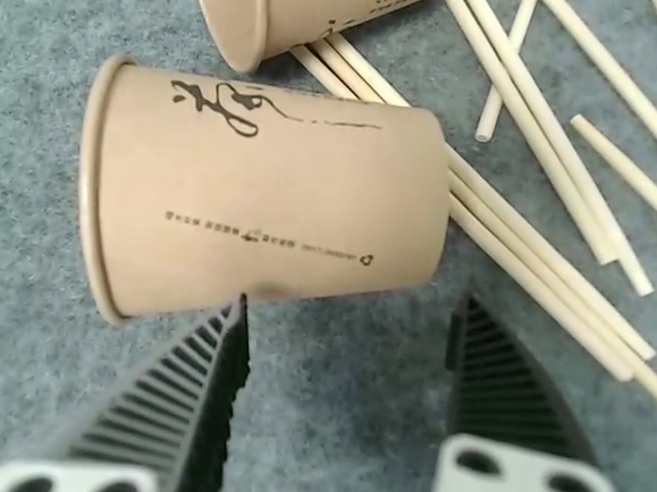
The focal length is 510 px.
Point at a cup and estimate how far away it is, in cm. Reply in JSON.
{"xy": [224, 189], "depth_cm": 12.0}
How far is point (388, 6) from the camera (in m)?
0.176
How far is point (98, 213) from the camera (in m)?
0.115
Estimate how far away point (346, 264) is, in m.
0.131
